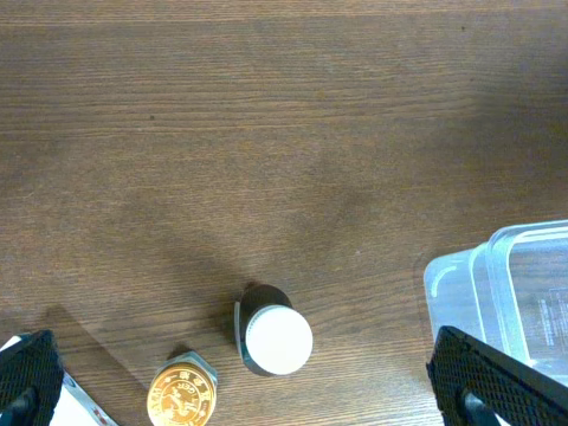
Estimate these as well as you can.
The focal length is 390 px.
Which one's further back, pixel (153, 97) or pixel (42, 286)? pixel (153, 97)
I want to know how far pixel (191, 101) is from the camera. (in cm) about 31.5 centimeters
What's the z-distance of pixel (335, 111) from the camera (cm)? about 33.4 centimeters
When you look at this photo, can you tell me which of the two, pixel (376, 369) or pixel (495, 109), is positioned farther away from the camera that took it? pixel (495, 109)
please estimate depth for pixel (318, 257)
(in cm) about 30.2 centimeters
